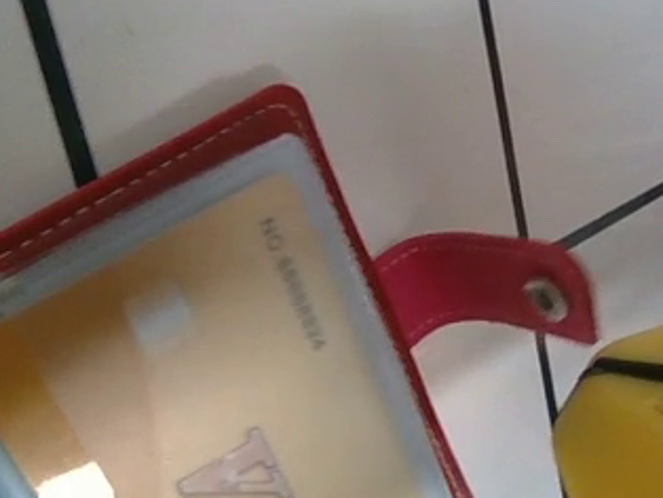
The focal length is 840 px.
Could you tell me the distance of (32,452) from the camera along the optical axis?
11.8cm

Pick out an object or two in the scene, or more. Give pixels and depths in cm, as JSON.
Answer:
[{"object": "gold card", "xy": [180, 389], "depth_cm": 13.1}, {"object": "holder", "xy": [129, 207], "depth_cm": 13.1}]

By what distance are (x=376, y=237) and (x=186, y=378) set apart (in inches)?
2.15

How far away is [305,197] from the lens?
142 mm

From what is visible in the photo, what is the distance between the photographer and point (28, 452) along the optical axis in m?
0.118

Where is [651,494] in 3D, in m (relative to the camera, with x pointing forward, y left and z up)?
(0.104, -0.041, -0.032)

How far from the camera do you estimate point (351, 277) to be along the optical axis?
149mm

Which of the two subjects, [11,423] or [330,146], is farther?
[330,146]

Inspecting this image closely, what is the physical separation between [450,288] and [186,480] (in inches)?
2.73

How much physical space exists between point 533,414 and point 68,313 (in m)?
0.127

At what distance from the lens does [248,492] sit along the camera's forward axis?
13.9 cm

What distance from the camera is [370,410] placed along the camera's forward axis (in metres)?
0.153

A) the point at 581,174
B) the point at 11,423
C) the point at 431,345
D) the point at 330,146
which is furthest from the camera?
the point at 581,174

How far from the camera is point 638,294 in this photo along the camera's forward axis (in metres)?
0.237

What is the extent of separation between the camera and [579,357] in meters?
0.218

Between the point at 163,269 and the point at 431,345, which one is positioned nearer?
the point at 163,269

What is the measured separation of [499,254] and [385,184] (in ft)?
0.089

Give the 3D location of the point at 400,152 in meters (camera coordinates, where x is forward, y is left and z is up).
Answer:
(0.173, -0.014, 0.020)
